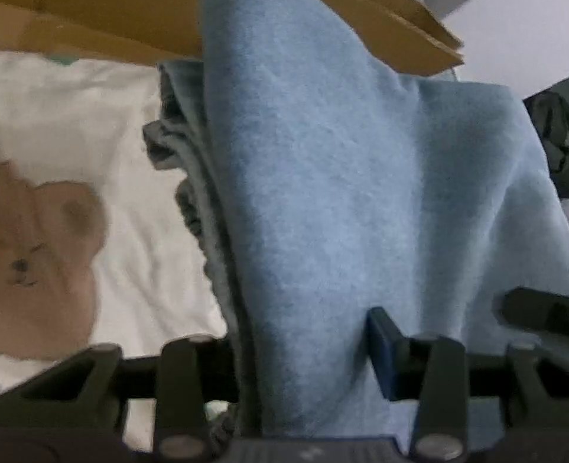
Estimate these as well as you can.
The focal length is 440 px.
Depth comparison of the spot at pixel (295, 212) and the spot at pixel (109, 210): the farther is the spot at pixel (109, 210).
Depth comparison of the spot at pixel (91, 103) and the spot at pixel (300, 268): the farther is the spot at pixel (91, 103).
In the real scene, the spot at pixel (103, 54) and the spot at pixel (91, 103) are separated by 2.7 inches, point to point.
The image puts the spot at pixel (103, 54) at a depth of 16.5 inches.
By my estimate, the spot at pixel (171, 7) is 15.6 inches from the camera.
The 3D distance between the spot at pixel (87, 43) and the spot at pixel (109, 210) comes to 7.7 inches.
In this image, the depth of the spot at pixel (87, 43) is roughly 16.3 inches.
The actual distance between the spot at pixel (300, 268) and the spot at pixel (295, 212) is close to 0.6 inches.
